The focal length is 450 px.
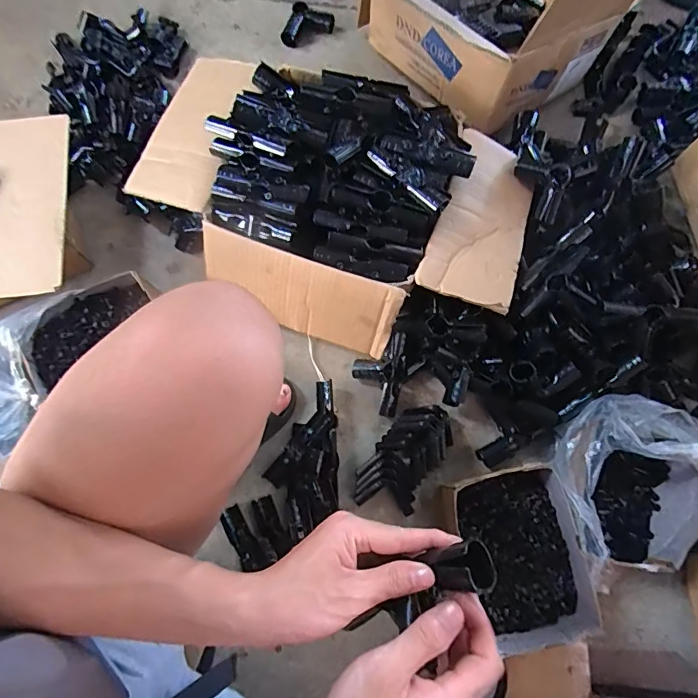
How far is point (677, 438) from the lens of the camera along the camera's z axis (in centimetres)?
58.6

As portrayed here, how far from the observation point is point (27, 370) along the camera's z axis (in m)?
0.658

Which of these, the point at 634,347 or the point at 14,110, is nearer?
the point at 634,347

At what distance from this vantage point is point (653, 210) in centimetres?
63.9

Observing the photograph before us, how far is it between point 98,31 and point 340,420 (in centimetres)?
82.1

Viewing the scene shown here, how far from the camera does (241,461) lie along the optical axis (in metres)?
0.347

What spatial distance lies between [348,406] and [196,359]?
1.449 ft

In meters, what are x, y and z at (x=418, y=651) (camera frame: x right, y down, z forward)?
(0.045, 0.194, 0.289)

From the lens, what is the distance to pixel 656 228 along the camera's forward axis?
0.647 metres

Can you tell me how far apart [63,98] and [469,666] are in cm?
97.9

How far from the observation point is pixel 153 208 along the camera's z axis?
76.1 centimetres

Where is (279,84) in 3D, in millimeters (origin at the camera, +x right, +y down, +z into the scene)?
(-102, -385, 668)

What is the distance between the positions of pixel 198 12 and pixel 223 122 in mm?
482

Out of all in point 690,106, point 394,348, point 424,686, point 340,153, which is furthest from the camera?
point 690,106

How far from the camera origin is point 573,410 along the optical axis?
640mm

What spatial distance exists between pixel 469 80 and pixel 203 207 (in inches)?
18.62

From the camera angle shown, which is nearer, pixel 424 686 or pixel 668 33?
pixel 424 686

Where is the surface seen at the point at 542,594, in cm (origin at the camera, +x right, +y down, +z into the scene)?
(25.8, 32.7, 59.8)

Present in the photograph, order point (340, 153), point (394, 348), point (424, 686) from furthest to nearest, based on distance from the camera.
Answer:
point (394, 348) > point (340, 153) > point (424, 686)

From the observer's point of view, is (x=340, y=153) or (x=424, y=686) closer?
(x=424, y=686)

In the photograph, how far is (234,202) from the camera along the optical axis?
0.644m

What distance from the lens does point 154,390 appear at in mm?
281

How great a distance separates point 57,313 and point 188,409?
0.514 meters
